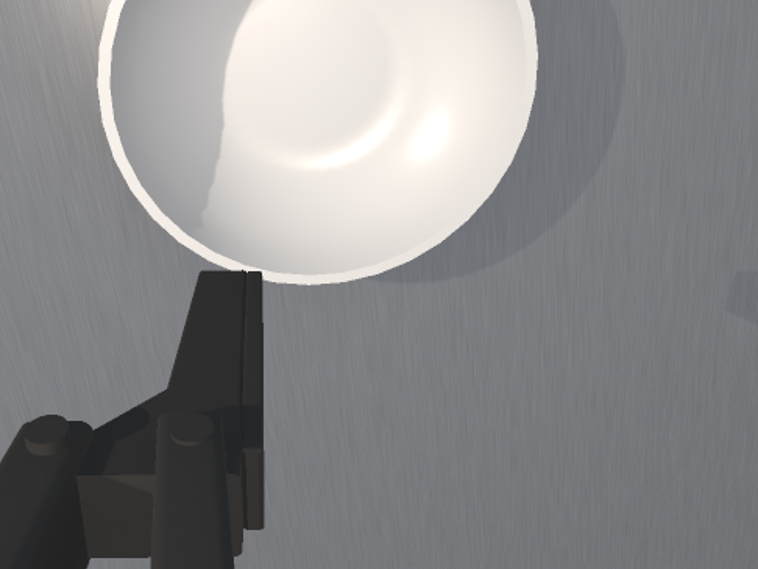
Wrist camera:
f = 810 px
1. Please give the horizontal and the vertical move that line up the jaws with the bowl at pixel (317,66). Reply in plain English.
You'd go 0.028m left and 0.004m up.
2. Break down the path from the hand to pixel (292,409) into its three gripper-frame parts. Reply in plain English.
Shift 0.033m left, 0.115m down and 0.113m forward.
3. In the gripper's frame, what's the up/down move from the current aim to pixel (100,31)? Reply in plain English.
Go 0.013m up.
